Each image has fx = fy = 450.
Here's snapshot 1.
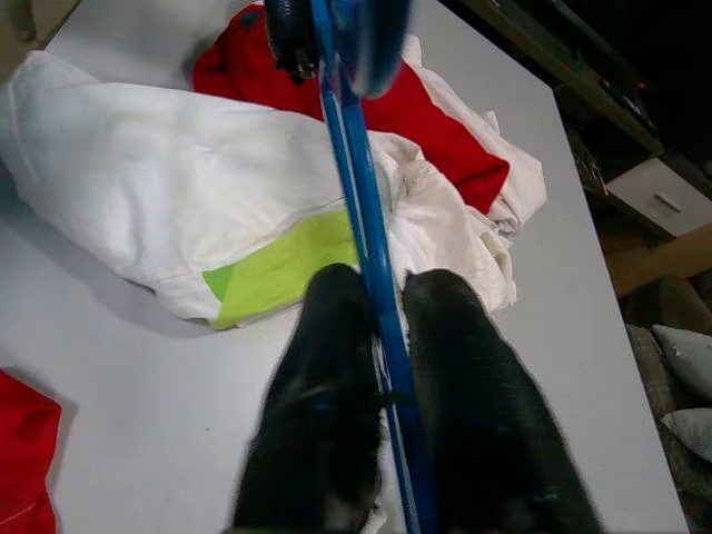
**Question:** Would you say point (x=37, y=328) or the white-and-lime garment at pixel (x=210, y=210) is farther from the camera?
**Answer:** Of point (x=37, y=328) and the white-and-lime garment at pixel (x=210, y=210), the camera is farther from the white-and-lime garment at pixel (x=210, y=210).

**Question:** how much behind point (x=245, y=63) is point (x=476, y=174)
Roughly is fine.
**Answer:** Measured from the camera, point (x=476, y=174) sits behind point (x=245, y=63) by 12 cm.

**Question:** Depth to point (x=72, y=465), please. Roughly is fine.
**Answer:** Point (x=72, y=465) is at a depth of 22 cm.

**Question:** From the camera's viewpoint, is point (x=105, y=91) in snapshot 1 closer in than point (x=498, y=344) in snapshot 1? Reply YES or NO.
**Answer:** NO

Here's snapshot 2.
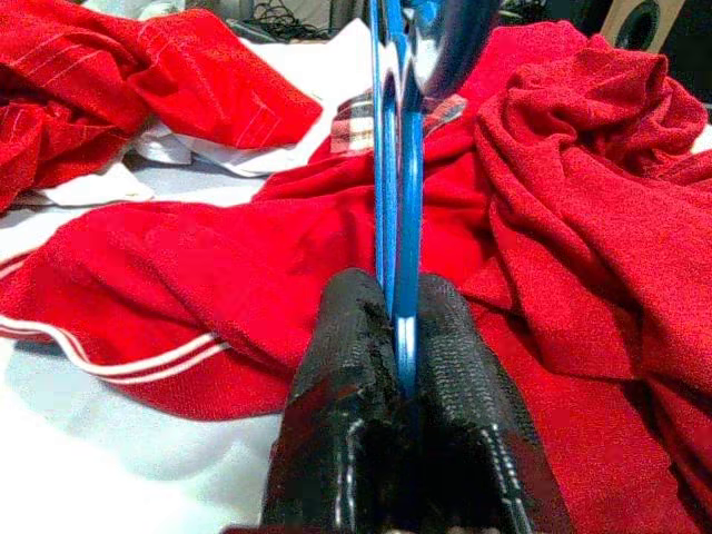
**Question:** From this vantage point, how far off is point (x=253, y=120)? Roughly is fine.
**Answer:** Measured from the camera, point (x=253, y=120) is 31 cm away.

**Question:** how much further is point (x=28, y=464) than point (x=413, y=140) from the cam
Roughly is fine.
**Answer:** The additional distance from the camera to point (x=28, y=464), beyond point (x=413, y=140), is 8 cm.

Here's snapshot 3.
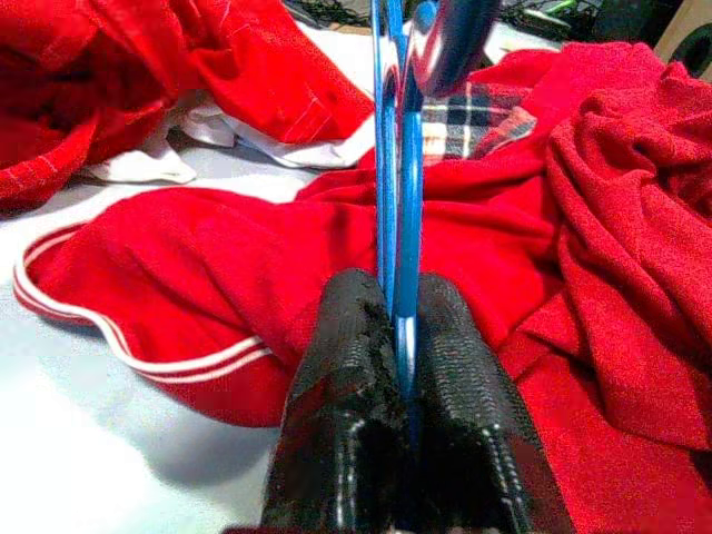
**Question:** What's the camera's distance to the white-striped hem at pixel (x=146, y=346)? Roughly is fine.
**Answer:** From the viewpoint of this photo, the white-striped hem at pixel (x=146, y=346) is 15 cm away.

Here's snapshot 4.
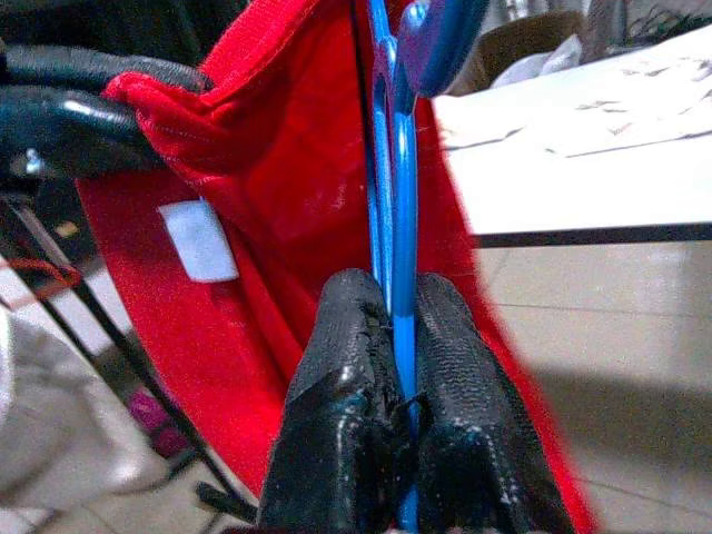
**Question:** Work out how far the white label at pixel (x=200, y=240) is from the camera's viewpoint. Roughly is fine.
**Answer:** The estimated depth of the white label at pixel (x=200, y=240) from the camera is 15 cm.

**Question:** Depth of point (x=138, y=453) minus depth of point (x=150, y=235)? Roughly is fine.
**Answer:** The depth gap between point (x=150, y=235) and the farther point (x=138, y=453) is 69 cm.

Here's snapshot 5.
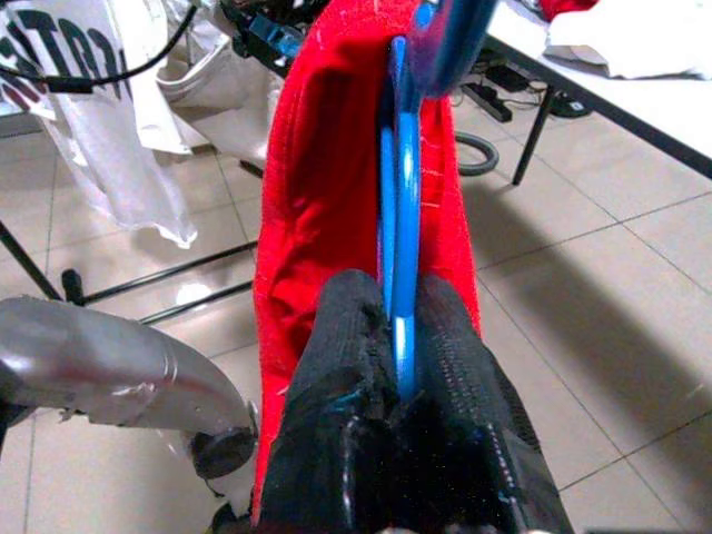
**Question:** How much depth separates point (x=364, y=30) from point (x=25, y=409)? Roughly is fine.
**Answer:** Point (x=25, y=409) is farther from the camera than point (x=364, y=30) by 26 cm.

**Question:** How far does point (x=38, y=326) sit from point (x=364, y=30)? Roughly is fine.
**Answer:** Point (x=364, y=30) and point (x=38, y=326) are 36 cm apart.

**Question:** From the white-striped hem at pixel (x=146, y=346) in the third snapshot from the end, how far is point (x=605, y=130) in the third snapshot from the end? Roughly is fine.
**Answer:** Point (x=605, y=130) in the third snapshot from the end lies at a distance from the white-striped hem at pixel (x=146, y=346) in the third snapshot from the end of about 20 cm.

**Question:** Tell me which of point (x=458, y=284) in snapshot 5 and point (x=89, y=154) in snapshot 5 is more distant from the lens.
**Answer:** Of point (x=458, y=284) in snapshot 5 and point (x=89, y=154) in snapshot 5, the one sitting further away is point (x=89, y=154) in snapshot 5.

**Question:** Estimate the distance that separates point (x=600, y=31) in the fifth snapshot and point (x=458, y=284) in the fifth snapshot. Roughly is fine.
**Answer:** Taking depth into account, point (x=600, y=31) in the fifth snapshot and point (x=458, y=284) in the fifth snapshot are 49 cm apart.

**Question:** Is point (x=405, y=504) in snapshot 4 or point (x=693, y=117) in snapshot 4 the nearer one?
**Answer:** Of the two, point (x=405, y=504) in snapshot 4 and point (x=693, y=117) in snapshot 4, the one nearest the camera is point (x=405, y=504) in snapshot 4.

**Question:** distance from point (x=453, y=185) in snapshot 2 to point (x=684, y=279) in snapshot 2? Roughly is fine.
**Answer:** Straight-line distance, point (x=453, y=185) in snapshot 2 to point (x=684, y=279) in snapshot 2: 9 cm.

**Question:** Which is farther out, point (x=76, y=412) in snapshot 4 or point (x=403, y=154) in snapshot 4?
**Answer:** Of point (x=76, y=412) in snapshot 4 and point (x=403, y=154) in snapshot 4, the camera is farther from point (x=76, y=412) in snapshot 4.

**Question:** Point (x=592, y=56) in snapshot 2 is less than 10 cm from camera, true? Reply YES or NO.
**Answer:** NO

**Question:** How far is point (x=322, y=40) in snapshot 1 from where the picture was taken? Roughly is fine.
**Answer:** From the look of it, point (x=322, y=40) in snapshot 1 is 10 cm from the camera.

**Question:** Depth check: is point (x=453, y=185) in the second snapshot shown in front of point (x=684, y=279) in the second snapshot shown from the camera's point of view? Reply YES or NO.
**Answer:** NO

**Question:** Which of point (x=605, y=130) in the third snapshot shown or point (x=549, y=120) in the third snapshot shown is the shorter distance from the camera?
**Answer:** Between point (x=605, y=130) in the third snapshot shown and point (x=549, y=120) in the third snapshot shown, the one more in the foreground is point (x=605, y=130) in the third snapshot shown.

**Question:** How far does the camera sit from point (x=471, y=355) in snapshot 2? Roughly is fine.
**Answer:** Along the camera's viewing axis, point (x=471, y=355) in snapshot 2 is 7 cm out.

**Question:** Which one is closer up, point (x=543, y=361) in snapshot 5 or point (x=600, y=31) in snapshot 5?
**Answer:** Depth-wise, of point (x=543, y=361) in snapshot 5 and point (x=600, y=31) in snapshot 5, the nearer is point (x=600, y=31) in snapshot 5.

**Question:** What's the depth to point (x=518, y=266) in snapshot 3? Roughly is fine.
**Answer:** Measured from the camera, point (x=518, y=266) in snapshot 3 is 17 cm away.

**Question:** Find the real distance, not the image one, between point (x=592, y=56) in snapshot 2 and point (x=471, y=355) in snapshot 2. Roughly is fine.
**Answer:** The straight-line distance between point (x=592, y=56) in snapshot 2 and point (x=471, y=355) in snapshot 2 is 23 cm.

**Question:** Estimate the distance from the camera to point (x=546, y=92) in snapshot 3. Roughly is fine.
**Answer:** The estimated depth of point (x=546, y=92) in snapshot 3 from the camera is 24 cm.

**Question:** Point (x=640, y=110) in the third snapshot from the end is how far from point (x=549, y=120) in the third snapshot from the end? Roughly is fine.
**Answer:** A string stretched from point (x=549, y=120) in the third snapshot from the end to point (x=640, y=110) in the third snapshot from the end would measure 4 cm.

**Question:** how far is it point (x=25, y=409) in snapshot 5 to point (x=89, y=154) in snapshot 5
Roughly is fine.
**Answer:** The direct distance between point (x=25, y=409) in snapshot 5 and point (x=89, y=154) in snapshot 5 works out to 72 cm.

